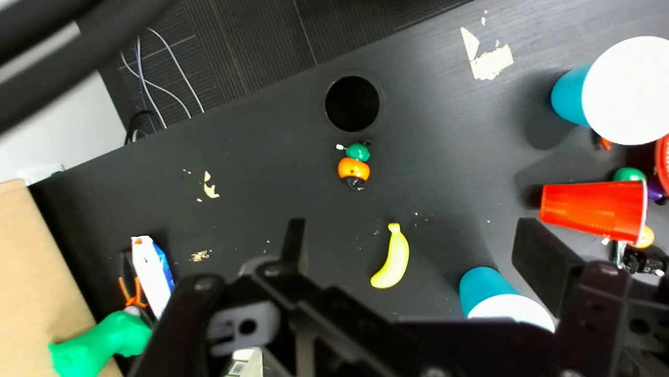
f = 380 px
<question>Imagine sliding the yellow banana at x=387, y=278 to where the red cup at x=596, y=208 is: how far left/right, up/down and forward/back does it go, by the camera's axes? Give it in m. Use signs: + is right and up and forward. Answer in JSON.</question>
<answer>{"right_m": 0.210, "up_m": 0.104, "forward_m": -0.124}</answer>
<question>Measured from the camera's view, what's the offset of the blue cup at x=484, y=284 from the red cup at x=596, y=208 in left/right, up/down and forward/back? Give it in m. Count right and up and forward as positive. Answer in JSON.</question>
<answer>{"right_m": -0.098, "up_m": -0.097, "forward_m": 0.061}</answer>
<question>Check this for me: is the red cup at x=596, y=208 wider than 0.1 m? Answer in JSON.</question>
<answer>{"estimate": false}</answer>
